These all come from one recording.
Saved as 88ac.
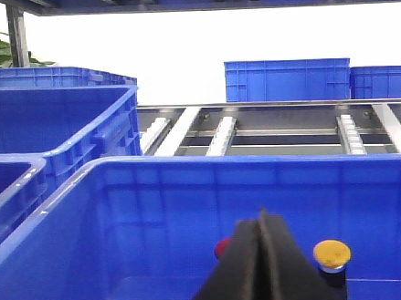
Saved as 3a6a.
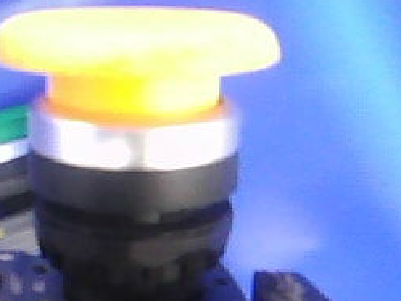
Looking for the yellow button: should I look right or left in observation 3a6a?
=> left
